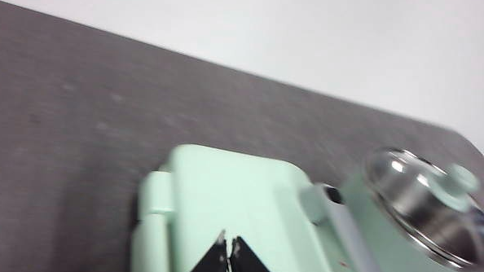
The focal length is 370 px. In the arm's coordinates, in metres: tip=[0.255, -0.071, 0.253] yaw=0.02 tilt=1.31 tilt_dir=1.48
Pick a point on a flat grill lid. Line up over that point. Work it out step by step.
Flat grill lid: at (231, 201)
Going straight down, the gripper lands: below the picture
Gap right in the picture ≈ 0.052 m
Gap up in the picture ≈ 0.174 m
Picture right, in the arm's axes = (cos(yaw), sin(yaw)) = (cos(0.02), sin(0.02)) = (1.000, 0.020)
Picture up, in the arm's axes = (-sin(yaw), cos(yaw)) = (-0.020, 1.000)
Move = gap right × picture right + gap up × picture up = 0.052 × (1.000, 0.020) + 0.174 × (-0.020, 1.000) = (0.049, 0.175) m
Goal = tip + move = (0.255, -0.071) + (0.049, 0.175) = (0.304, 0.104) m
Distance to move = √(0.049² + 0.175²) = 0.182 m
Lined up to begin with (within 0.02 m)? 0.182 ≥ 0.02, so no
